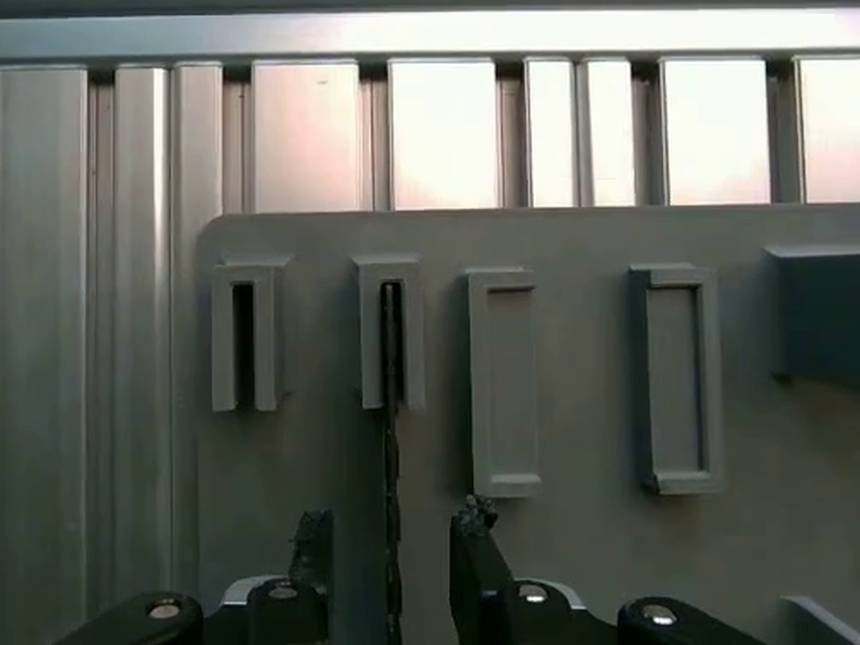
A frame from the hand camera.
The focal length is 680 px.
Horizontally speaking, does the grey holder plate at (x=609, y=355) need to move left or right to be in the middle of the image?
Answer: left
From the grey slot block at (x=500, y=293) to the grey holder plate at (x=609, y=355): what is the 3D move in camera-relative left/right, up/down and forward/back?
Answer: 3.2 centimetres to the right, 1.8 centimetres down, 0.7 centimetres forward
